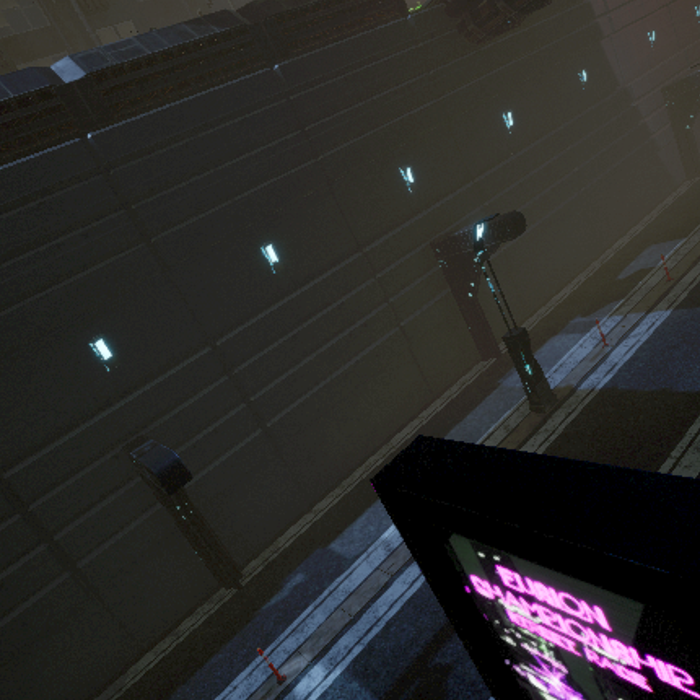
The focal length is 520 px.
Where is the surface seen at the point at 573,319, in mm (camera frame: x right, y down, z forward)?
(8212, -1053, 19410)

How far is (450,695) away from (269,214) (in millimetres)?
12804

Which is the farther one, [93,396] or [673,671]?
[93,396]

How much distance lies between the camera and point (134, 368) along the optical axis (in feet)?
44.4

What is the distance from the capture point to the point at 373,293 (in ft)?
57.2

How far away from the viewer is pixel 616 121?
2516 cm

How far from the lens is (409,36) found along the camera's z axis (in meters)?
18.7

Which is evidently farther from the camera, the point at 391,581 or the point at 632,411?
the point at 632,411

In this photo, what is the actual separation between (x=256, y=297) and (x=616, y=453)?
33.7ft

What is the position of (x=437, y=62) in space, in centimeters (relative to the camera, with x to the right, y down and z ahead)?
(310, -1024, 1935)

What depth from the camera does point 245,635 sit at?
1202cm

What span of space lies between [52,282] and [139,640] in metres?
9.46

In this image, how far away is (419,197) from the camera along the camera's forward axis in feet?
62.0

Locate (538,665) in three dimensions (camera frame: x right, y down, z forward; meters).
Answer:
(1.18, 1.99, 3.19)

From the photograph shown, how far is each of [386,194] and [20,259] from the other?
11.2 meters

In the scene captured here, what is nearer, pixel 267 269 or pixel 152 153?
pixel 152 153

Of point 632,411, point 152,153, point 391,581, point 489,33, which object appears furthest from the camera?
point 489,33

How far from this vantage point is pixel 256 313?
1566 centimetres

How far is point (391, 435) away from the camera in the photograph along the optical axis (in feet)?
58.9

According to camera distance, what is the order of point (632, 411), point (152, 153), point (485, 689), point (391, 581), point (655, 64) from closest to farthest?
point (485, 689)
point (391, 581)
point (632, 411)
point (152, 153)
point (655, 64)

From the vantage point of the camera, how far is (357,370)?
55.7ft

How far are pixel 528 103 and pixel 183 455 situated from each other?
19436mm

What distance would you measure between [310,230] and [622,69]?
19620 mm
